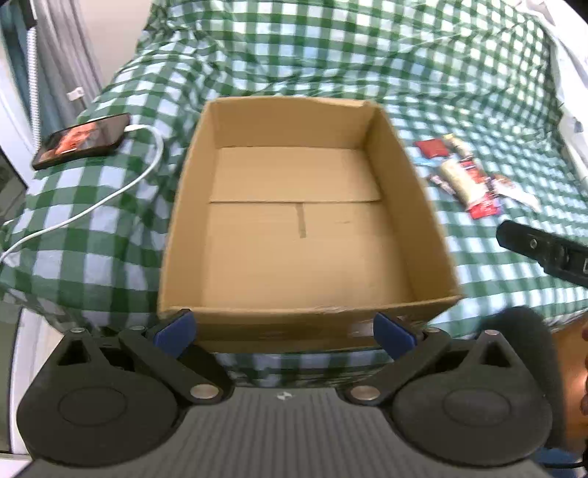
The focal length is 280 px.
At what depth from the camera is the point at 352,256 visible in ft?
1.185

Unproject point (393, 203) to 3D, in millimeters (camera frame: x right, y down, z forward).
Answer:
(158, -62, 378)

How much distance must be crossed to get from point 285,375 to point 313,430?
13.52 inches

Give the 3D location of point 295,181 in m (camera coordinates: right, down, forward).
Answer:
(0.014, -0.103, 0.429)

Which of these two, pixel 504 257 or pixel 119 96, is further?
pixel 504 257

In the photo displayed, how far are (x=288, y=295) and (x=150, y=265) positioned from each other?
0.181 meters

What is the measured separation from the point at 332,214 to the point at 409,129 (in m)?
0.364

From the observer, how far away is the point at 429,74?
56.8 cm

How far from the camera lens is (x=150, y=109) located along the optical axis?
0.357 meters

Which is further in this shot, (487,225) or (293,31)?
(293,31)

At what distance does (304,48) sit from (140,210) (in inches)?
22.03

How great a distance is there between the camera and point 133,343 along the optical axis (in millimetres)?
78

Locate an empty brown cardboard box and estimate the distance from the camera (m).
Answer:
(294, 228), 0.381 m

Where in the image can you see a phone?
(83, 140)

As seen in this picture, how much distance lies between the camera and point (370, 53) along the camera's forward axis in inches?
21.48

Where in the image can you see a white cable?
[133, 184]

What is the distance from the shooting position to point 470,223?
16.83 inches

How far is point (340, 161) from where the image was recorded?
1.503 ft

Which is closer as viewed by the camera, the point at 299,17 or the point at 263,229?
the point at 263,229

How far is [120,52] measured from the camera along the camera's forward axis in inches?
25.65
